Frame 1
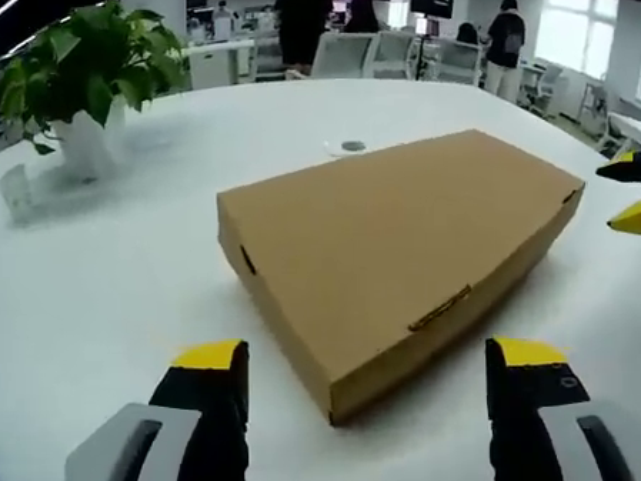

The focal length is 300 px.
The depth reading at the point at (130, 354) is two hundred one millimetres.
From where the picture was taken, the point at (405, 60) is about two thousand four hundred thirty-nine millimetres away.
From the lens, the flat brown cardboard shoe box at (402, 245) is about one hundred fifty-nine millimetres away.
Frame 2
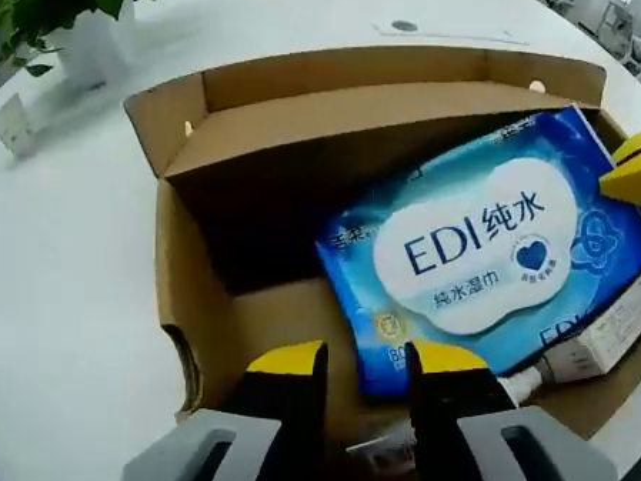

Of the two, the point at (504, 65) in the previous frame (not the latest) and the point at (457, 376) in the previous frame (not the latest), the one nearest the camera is the point at (457, 376) in the previous frame (not the latest).
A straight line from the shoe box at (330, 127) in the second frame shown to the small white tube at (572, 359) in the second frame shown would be one hundred sixty-seven millimetres long.
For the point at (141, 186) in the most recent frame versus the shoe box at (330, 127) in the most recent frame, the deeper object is the point at (141, 186) in the most recent frame.
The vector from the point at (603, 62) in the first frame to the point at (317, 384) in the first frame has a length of five thousand five hundred three millimetres.
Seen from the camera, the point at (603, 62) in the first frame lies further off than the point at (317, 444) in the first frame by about two thousand two hundred forty-eight millimetres.
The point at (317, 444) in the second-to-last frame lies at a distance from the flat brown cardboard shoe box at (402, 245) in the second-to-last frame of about one hundred thirty-six millimetres.
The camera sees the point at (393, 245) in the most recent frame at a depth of one hundred forty-five millimetres.
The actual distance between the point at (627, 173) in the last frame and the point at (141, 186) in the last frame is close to three hundred thirty-five millimetres.
